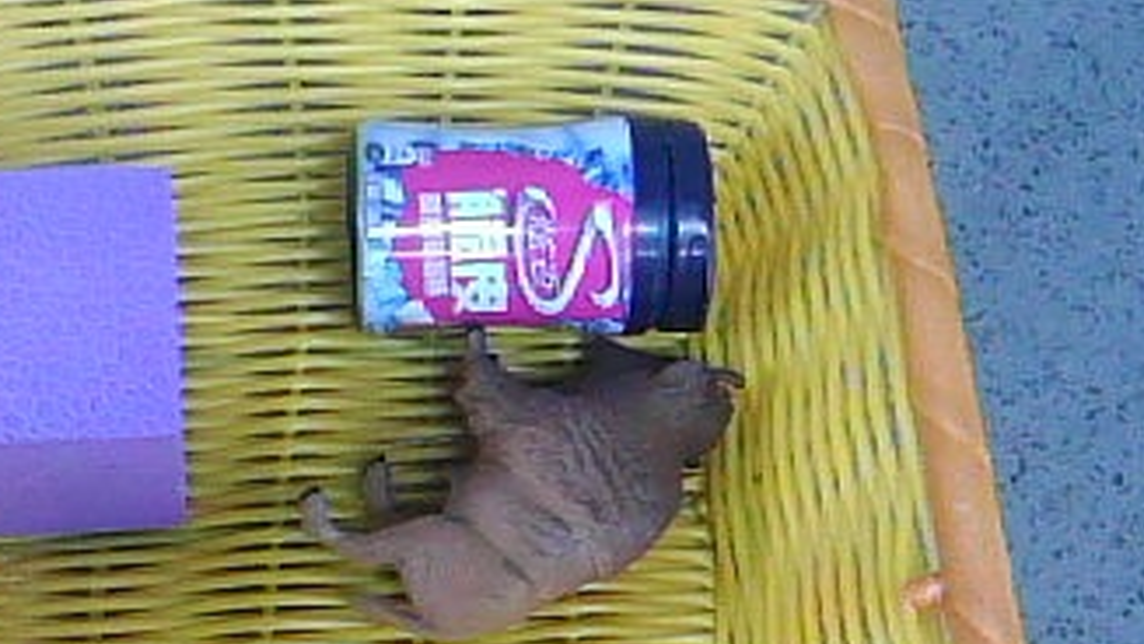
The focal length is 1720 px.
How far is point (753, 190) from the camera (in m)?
0.401
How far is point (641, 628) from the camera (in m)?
0.381
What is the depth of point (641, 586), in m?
0.385
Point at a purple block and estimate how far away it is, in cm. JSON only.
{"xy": [26, 330], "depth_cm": 34.1}
